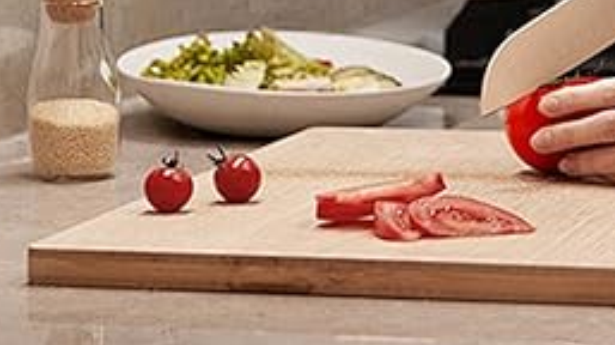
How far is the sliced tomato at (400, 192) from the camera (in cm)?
234.2
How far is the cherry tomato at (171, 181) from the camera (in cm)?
236.5
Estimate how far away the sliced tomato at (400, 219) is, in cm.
231.0
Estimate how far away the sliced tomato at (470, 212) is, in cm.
233.0
